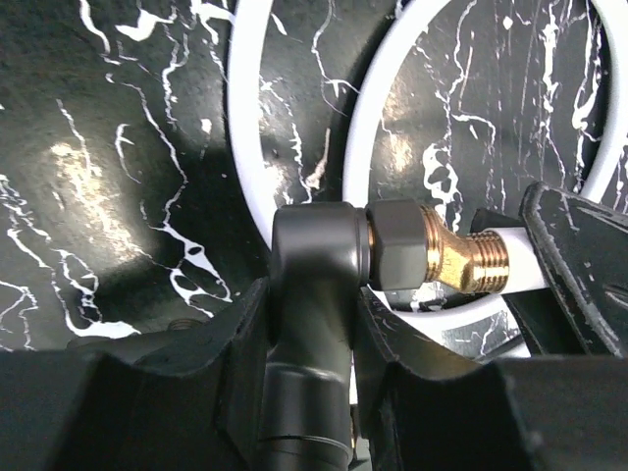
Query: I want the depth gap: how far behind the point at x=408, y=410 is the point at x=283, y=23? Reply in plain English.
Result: I'd say 0.122 metres.
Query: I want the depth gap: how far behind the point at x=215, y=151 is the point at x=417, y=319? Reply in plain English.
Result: I'd say 0.086 metres.
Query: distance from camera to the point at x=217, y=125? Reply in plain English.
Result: Looks like 0.187 metres.
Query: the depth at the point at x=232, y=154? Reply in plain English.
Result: It's roughly 0.195 metres from the lens.
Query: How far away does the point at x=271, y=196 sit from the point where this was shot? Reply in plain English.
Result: That's 0.201 metres.
